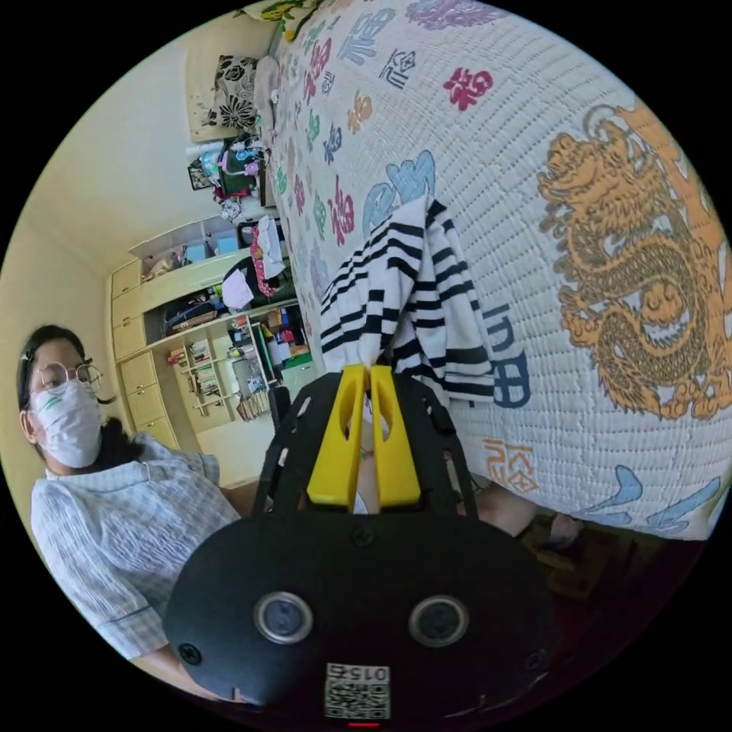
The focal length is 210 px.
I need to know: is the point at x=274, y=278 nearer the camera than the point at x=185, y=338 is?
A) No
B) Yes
B
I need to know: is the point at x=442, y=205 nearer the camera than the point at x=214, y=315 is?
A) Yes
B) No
A
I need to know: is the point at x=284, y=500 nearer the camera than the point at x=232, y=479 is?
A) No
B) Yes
B
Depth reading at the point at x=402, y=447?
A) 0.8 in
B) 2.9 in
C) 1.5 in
B
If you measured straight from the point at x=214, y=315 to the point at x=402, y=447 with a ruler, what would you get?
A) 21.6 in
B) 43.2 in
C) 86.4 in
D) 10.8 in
C
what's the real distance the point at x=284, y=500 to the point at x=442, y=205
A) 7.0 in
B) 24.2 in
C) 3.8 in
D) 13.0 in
A
